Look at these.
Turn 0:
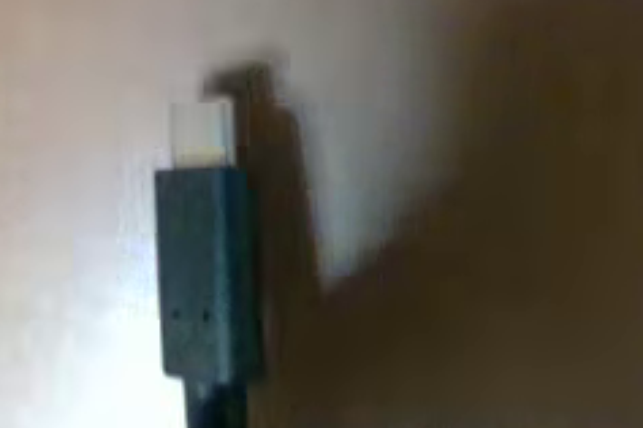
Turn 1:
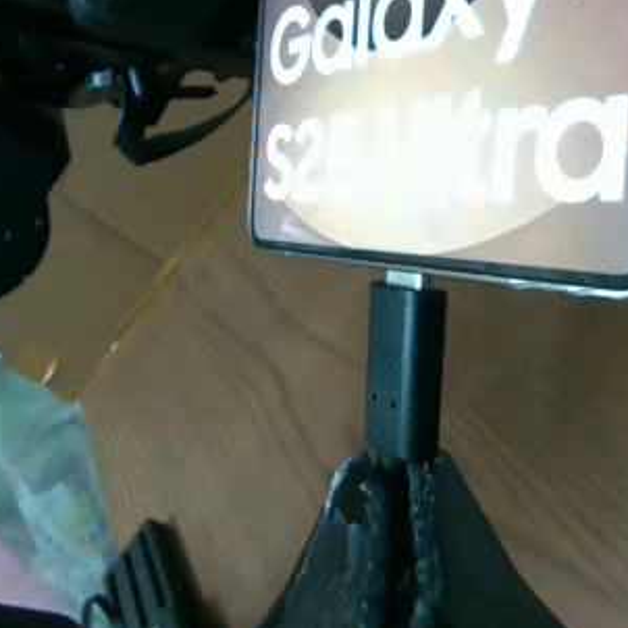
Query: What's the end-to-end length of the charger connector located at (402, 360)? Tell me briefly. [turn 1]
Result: Looks like 2.4cm.
